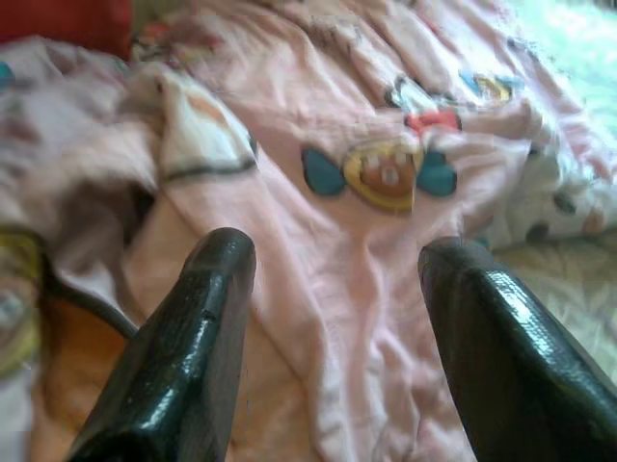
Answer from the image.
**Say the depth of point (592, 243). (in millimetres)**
393 mm

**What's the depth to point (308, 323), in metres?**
0.226 m

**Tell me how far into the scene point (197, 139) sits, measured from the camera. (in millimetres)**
236 mm

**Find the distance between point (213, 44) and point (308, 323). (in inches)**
17.2 in

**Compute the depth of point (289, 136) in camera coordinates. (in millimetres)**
331 mm

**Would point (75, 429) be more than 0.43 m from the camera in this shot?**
nope

